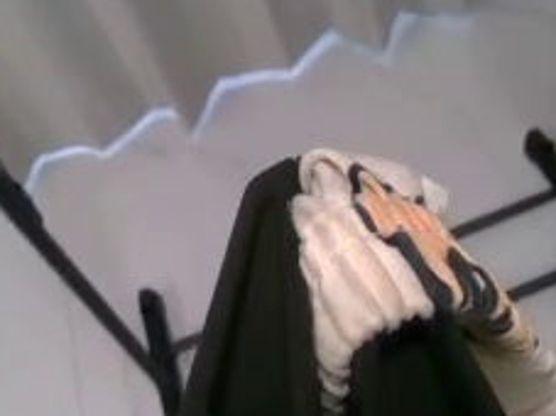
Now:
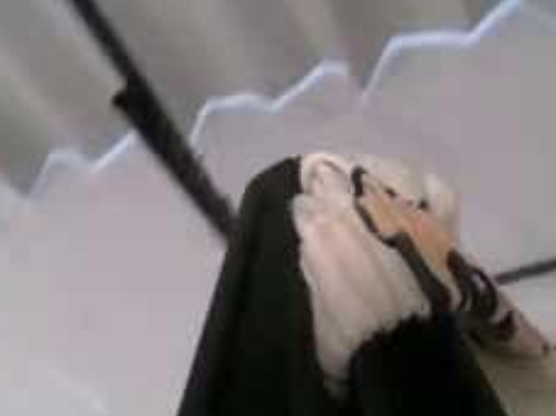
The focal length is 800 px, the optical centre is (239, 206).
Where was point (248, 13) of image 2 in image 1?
[70, 56]
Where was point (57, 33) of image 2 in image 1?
out of view
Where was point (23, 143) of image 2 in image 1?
out of view
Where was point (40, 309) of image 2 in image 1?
out of view
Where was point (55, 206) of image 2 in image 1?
out of view
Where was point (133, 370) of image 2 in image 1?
out of view
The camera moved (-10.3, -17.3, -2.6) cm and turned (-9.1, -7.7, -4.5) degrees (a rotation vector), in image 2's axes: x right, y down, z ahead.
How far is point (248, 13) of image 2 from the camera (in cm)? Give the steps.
In image 1: (70, 56)
Lens distortion: small
Without the rotation = (70, 56) rotated by (9.1, 7.7, 4.5) degrees = (193, -86)
Shift in y = -86 − 13 = -99 px
Pixels from centre = -86 − 206 = -292 px
Depth = (focal length × move down − pixels from centre × move ahead) / shift = (800 × (-17.3) − (-292) × (-2.6)) / (-99) = (-13840 − 759.2) / (-99) = -14599.2 / (-99) = 147.5 cm
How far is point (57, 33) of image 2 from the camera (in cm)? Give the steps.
In image 1: out of view, so can't triangulate
Depth ≈ 150.1 cm
